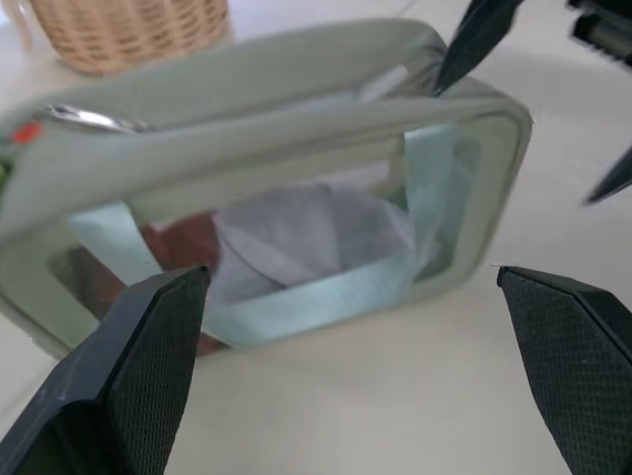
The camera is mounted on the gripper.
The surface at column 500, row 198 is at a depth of 22.9 centimetres.
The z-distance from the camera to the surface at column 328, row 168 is 17.8 centimetres.
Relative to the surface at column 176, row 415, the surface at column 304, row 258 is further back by 14.9 centimetres.
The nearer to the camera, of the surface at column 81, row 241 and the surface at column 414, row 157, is the surface at column 81, row 241.
